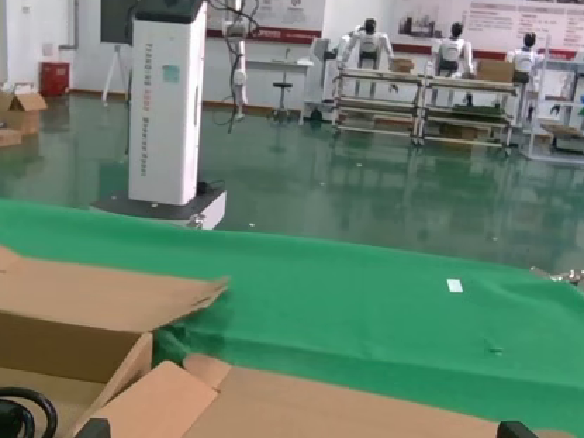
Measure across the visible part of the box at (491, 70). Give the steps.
Actual span ~ 36.3 cm
Endpoints: (478, 69), (513, 72)
Span in pixels = sqrt((513 - 478)**2 + (72 - 69)**2) = 35 px
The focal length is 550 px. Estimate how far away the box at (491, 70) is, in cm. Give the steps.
Depth = focal length * actual span / span in pixels = 550 * 36.3 / 35 = 570.4 cm
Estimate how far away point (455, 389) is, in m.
0.487
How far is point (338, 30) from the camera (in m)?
6.539
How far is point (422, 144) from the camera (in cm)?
597.3
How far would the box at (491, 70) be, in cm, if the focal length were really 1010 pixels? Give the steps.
Depth = focal length * actual span / span in pixels = 1010 * 36.3 / 35 = 1047.5 cm
